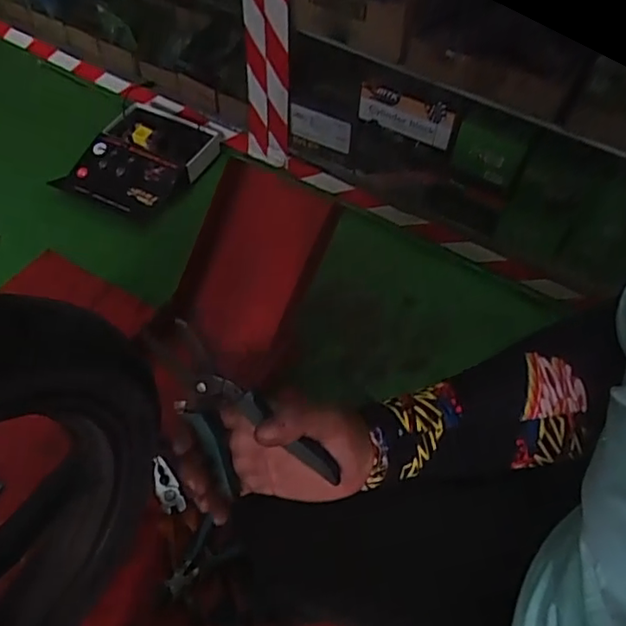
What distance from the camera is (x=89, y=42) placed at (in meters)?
1.359

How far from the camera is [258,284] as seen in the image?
98.9 cm

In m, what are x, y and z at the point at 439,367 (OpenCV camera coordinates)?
(0.224, 0.097, 1.051)

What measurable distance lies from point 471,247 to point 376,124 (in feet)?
0.955

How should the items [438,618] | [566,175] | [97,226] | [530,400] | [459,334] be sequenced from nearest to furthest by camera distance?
[530,400]
[438,618]
[566,175]
[459,334]
[97,226]

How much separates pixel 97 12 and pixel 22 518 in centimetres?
111.5

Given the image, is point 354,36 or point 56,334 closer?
point 56,334

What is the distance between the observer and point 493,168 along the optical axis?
1.001 m

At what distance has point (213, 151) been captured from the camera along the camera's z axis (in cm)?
128.3

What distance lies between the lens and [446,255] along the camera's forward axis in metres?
1.157

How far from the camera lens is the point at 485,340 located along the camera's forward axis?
106.0 centimetres

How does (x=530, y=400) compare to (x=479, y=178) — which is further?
(x=479, y=178)

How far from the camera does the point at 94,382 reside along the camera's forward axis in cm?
43.1

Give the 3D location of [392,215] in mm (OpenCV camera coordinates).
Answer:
(155, -191, 1167)

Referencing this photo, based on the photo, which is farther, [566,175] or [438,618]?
[566,175]

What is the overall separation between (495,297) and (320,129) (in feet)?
1.537

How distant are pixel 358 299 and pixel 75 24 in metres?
0.891

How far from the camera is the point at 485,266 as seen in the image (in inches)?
44.59

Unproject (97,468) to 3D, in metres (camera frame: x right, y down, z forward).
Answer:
(-0.196, 0.141, 0.541)

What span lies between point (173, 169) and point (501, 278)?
690 millimetres

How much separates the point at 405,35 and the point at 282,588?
847mm

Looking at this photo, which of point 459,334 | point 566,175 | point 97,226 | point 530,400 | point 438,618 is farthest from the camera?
point 97,226

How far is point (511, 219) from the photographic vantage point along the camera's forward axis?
1.053m
